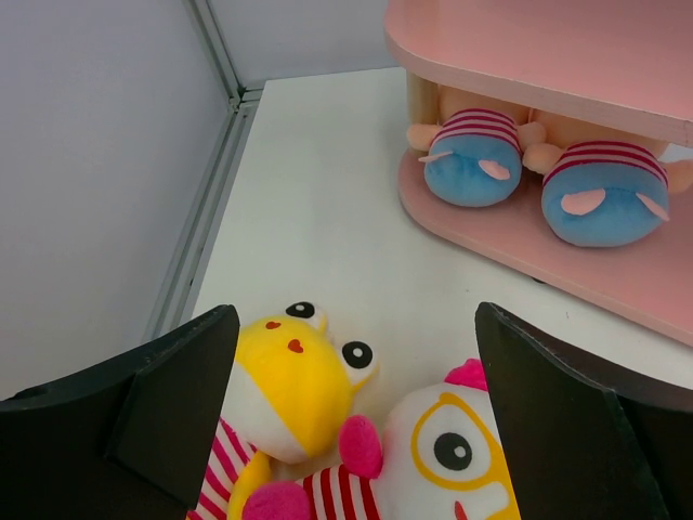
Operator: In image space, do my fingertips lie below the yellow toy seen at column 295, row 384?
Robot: no
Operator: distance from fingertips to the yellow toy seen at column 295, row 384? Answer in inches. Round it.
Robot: 6
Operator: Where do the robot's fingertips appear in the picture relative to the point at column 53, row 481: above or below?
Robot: above
